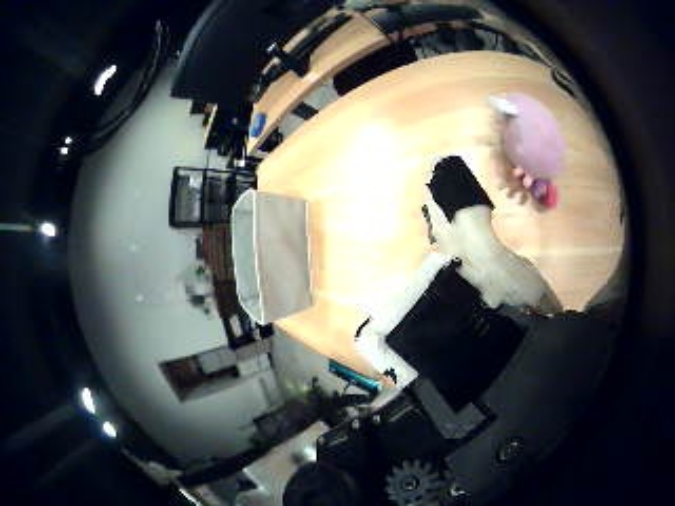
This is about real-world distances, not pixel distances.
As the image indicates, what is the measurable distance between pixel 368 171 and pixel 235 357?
3274 millimetres

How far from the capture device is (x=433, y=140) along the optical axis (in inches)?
8.50

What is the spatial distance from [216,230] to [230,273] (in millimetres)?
626

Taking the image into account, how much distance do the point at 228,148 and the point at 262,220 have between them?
2.901 metres

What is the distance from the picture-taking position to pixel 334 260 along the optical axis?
0.392m

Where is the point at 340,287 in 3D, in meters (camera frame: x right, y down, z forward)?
(0.011, 0.095, 0.383)

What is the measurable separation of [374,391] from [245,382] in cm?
345.8

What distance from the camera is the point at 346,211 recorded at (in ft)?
1.169

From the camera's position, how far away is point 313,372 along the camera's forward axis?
1.821 meters

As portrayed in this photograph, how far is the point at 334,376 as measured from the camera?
5.041 ft

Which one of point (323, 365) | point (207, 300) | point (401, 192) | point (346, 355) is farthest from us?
point (207, 300)

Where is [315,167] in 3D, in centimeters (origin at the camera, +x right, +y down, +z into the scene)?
(-5.8, -23.0, 41.8)

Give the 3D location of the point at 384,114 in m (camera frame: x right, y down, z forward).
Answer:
(0.104, -0.286, 0.266)

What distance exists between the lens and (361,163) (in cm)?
31.9

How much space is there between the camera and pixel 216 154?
2.102m

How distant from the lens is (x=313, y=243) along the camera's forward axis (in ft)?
1.446

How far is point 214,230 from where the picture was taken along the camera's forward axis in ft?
6.043

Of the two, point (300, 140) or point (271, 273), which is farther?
point (300, 140)

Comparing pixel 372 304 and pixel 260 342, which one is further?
pixel 260 342

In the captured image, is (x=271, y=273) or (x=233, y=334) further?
(x=233, y=334)

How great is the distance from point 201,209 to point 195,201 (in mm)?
159

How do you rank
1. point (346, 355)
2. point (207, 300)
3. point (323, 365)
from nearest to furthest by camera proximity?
point (346, 355) < point (323, 365) < point (207, 300)

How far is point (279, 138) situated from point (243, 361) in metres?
3.950
